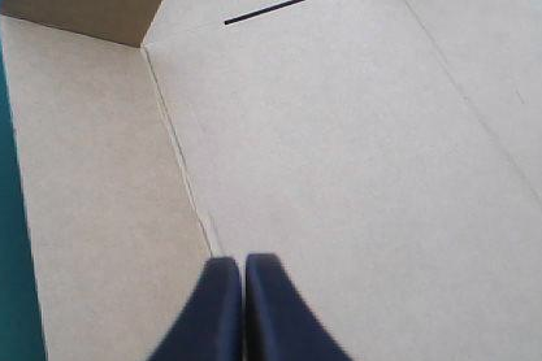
Q: Left or right: where is the box located at x=343, y=153 relative to the jaws?
A: To reach the box located at x=343, y=153, the hand has to go right.
